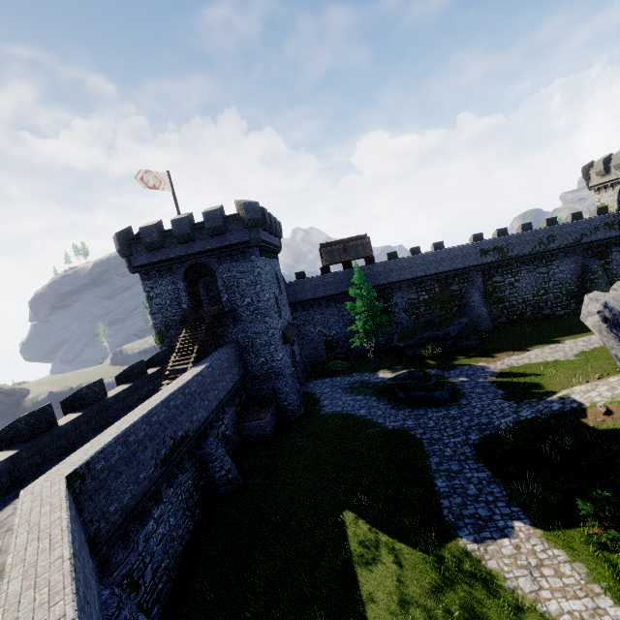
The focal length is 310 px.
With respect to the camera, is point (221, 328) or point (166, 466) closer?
point (166, 466)

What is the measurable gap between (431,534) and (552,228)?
37133 millimetres

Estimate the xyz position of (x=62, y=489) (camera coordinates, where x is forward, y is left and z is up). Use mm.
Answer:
(8047, 6425, -4665)

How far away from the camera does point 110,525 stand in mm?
9883

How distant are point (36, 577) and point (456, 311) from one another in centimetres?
3948

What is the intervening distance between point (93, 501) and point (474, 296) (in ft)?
125

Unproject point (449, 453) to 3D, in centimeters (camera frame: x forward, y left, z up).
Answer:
(1614, -724, -749)

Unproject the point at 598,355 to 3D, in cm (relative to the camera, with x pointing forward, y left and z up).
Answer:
(2345, -2180, -341)

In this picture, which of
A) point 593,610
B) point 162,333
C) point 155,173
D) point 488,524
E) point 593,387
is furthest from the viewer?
point 162,333

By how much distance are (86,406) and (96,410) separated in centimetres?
49

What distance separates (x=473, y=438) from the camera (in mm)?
16672

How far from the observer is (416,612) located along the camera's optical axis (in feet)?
32.4

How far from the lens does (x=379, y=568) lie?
11.4 metres

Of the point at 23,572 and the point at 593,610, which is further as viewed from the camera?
the point at 593,610

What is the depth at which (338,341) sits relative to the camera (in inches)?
1534

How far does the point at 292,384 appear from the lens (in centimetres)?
2525

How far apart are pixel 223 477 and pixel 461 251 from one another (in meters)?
33.4

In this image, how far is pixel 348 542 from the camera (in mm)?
12727

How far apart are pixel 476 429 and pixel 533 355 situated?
1396cm

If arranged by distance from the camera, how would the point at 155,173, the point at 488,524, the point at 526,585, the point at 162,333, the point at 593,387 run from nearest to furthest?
the point at 526,585 < the point at 488,524 < the point at 593,387 < the point at 155,173 < the point at 162,333

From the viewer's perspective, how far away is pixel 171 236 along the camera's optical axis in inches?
940

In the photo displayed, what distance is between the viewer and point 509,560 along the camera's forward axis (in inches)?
409

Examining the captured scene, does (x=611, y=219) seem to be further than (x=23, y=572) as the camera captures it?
Yes
